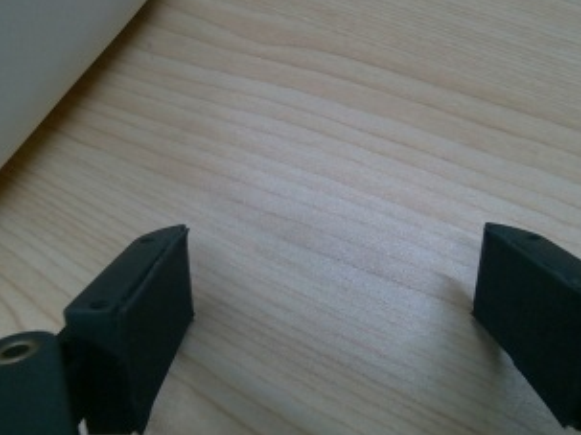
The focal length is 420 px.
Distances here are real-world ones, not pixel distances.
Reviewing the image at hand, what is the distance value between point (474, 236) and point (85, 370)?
0.112 meters

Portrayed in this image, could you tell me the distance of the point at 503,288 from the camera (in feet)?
0.279

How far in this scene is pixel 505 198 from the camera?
0.135 meters

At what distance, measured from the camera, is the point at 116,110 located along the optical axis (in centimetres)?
15.5

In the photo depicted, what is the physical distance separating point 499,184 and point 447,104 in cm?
3.6

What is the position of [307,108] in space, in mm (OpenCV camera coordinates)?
(6, -40, 153)

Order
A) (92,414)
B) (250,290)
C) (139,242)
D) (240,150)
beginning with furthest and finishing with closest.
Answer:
(240,150)
(250,290)
(139,242)
(92,414)

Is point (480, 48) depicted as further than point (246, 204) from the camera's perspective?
Yes

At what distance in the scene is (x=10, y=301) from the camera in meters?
0.122

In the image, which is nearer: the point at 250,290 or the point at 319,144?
the point at 250,290

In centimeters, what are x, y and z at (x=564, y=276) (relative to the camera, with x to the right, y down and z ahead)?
(4.6, 1.0, 6.8)

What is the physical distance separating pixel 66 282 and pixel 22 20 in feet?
0.251

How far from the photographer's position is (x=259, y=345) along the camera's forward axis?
11.5 cm

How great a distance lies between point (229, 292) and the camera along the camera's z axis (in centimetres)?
12.3

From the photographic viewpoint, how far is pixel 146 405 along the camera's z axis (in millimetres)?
72

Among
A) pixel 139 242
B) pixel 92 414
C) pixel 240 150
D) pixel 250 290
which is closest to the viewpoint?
pixel 92 414

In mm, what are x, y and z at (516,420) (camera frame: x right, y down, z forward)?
(58, 52, 105)

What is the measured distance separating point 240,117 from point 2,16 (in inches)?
2.88

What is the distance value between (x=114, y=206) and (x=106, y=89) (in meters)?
0.052

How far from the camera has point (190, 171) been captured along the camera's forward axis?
143 mm

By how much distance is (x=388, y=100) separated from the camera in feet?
0.503
